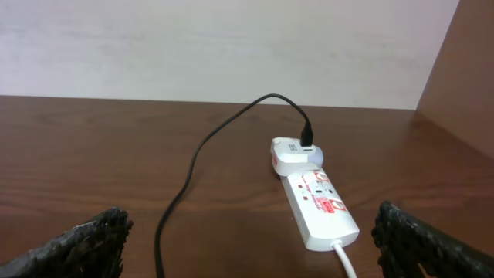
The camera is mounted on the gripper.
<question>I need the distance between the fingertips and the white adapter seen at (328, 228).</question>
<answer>approx. 8.4 inches</answer>
